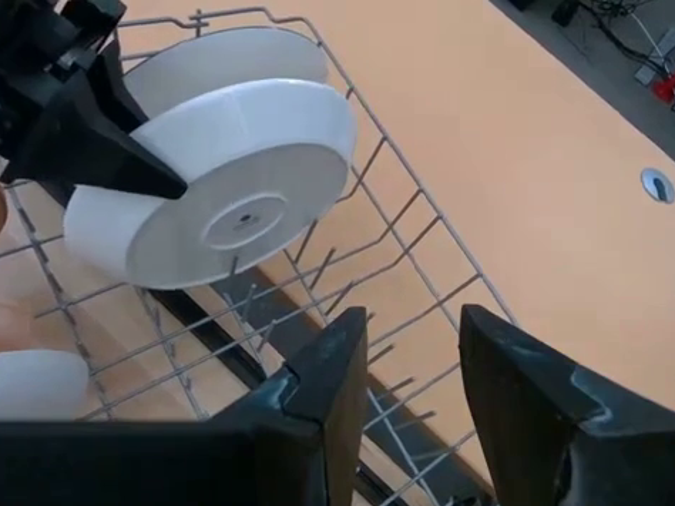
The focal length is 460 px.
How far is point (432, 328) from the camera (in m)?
0.539
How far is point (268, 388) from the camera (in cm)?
6.8
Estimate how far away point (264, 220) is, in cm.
33.0
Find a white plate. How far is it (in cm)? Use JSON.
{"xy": [257, 141], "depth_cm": 25.6}
